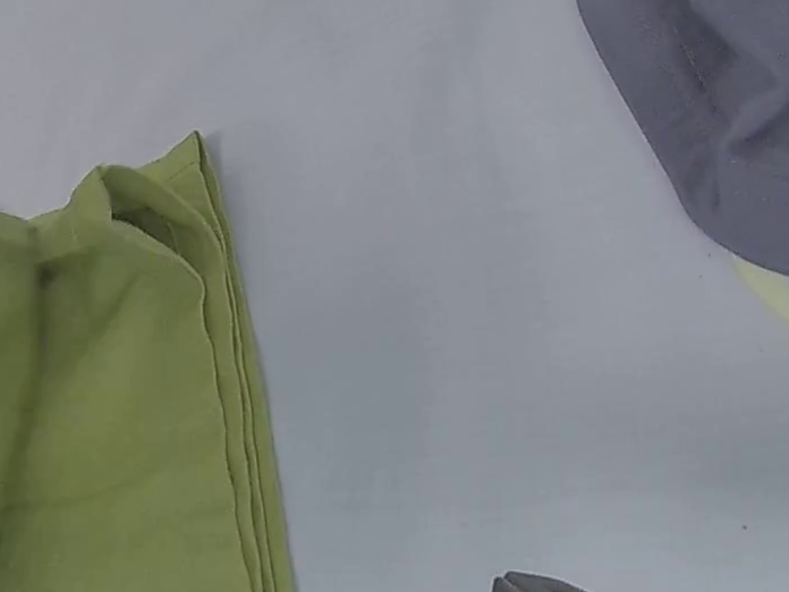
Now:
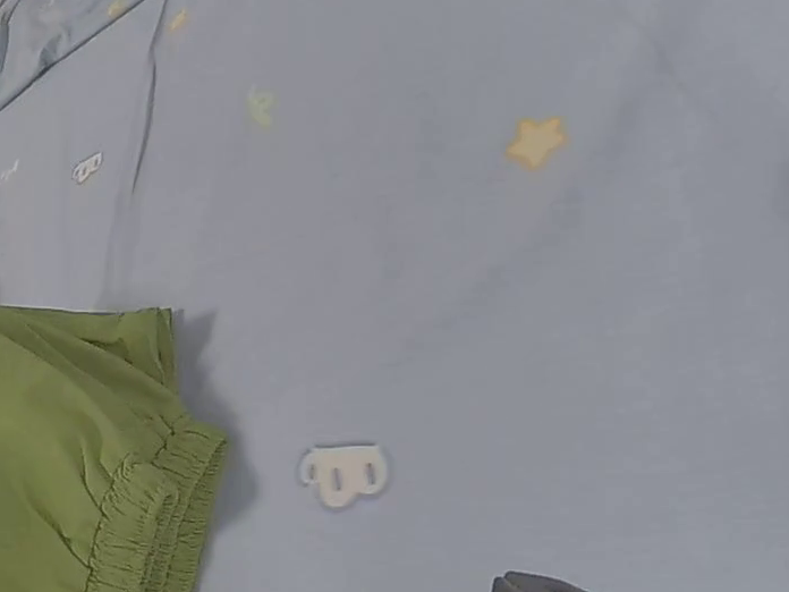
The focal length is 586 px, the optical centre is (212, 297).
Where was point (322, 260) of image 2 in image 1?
[70, 75]
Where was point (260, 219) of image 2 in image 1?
[22, 48]
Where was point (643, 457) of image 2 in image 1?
[383, 228]
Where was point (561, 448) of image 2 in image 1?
[290, 230]
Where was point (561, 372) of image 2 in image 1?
[289, 141]
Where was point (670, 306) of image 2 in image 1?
[414, 43]
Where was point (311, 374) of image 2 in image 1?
[56, 197]
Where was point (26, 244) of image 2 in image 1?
out of view
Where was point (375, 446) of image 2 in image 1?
hidden
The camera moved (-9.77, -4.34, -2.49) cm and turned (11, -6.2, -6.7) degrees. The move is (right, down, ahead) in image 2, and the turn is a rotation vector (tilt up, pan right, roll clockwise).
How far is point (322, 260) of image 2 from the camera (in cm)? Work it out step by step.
Match in image 1: (70, 75)
Lens distortion: too large to triangulate
Estimated depth ≈ 34.8 cm
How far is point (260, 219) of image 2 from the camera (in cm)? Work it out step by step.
Match in image 1: (22, 48)
Lens distortion: too large to triangulate
Estimated depth ≈ 39.8 cm
